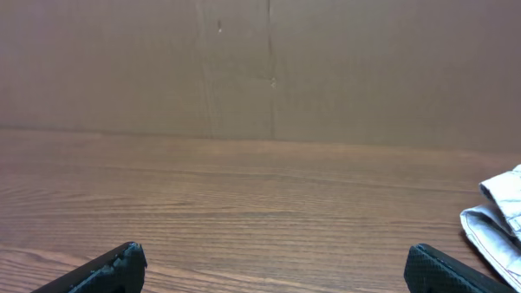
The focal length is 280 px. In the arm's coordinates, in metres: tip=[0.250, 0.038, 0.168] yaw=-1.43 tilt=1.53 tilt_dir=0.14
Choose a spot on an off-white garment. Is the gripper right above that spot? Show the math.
Off-white garment: pixel (509, 224)
Spot straight below the gripper: below the picture
Error right in the picture ≈ 0.250 m
Error up in the picture ≈ 0.168 m
Picture right, in the arm's axes = (cos(yaw), sin(yaw)) = (cos(-1.43), sin(-1.43)) = (0.140, -0.990)
Picture up, in the arm's axes = (-sin(yaw), cos(yaw)) = (0.990, 0.140)
Move = error right * picture right + error up * picture up = 0.250 * (0.140, -0.990) + 0.168 * (0.990, 0.140) = (0.201, -0.224) m
Target = tip + move = (0.250, 0.038) + (0.201, -0.224) = (0.451, -0.186) m
Distance to move = sqrt(0.201^2 + (-0.224)^2) = 0.301 m
Lined up (within 0.02 m)? 0.301 >= 0.02, so no
